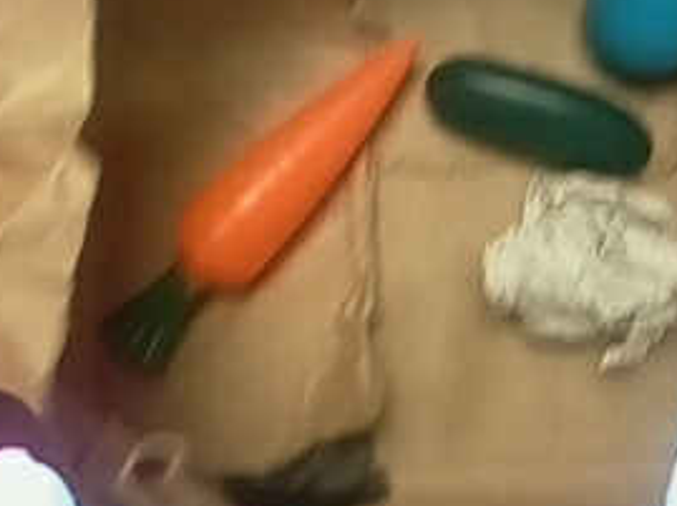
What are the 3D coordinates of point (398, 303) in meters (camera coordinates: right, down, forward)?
(0.019, 0.016, 0.263)

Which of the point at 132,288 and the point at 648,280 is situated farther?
the point at 132,288

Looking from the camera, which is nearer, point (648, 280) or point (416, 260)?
point (648, 280)

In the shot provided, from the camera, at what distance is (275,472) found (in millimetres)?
257

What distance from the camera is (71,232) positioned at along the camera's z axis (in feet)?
0.52

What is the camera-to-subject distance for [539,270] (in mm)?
232

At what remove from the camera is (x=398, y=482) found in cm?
25.9

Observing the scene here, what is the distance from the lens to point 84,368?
0.25 meters

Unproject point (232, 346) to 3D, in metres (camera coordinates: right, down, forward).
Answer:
(-0.033, 0.029, 0.261)

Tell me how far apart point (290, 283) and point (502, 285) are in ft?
0.22

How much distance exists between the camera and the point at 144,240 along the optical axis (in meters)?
0.27

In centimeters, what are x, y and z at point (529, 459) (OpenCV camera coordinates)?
(5.8, 6.3, 26.0)

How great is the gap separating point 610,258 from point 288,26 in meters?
0.12

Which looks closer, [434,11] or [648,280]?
[648,280]

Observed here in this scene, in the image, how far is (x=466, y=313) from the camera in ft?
0.86

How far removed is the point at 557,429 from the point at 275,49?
148 millimetres

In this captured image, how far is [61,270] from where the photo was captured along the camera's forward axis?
0.15 metres

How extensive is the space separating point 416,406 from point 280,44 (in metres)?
0.12

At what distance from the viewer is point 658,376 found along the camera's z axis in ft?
0.85

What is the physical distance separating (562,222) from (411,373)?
66 mm

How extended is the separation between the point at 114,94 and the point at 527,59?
13.5 centimetres
